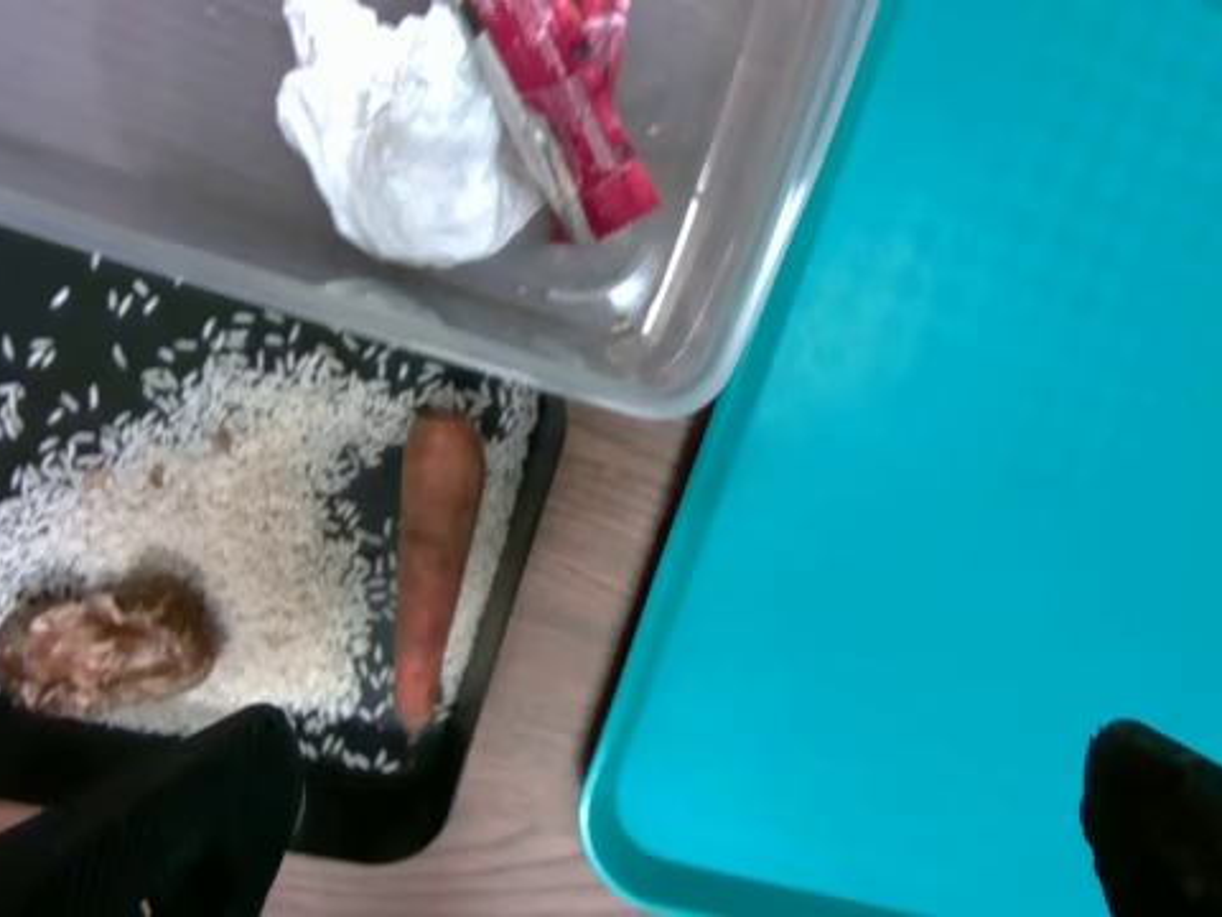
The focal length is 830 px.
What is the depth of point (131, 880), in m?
0.068
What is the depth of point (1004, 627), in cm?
34.6
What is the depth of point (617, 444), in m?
0.307
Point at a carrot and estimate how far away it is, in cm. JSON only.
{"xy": [446, 472], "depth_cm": 27.3}
